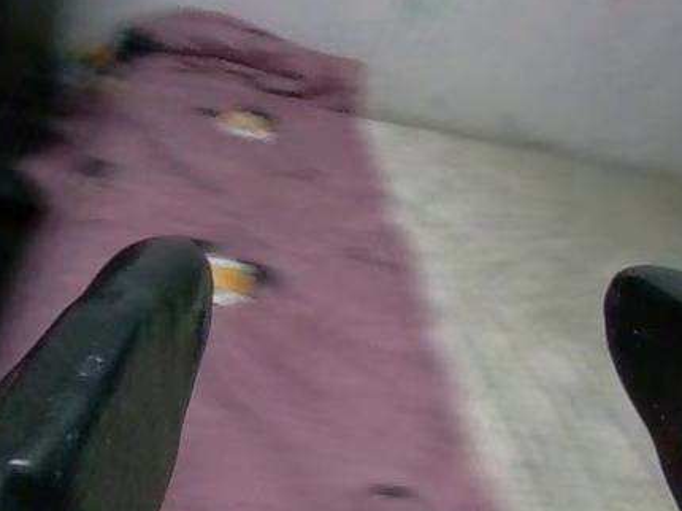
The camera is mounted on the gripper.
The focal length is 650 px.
| the point at (311, 307) camera distance | 740 millimeters. |
| far object the point at (343, 364) vs the point at (294, 262) | The point at (294, 262). |
| nearer to lens (the point at (229, 497) / the point at (151, 172)) | The point at (229, 497). |
| measured distance the point at (162, 181) to the point at (151, 172) | 26 millimeters. |
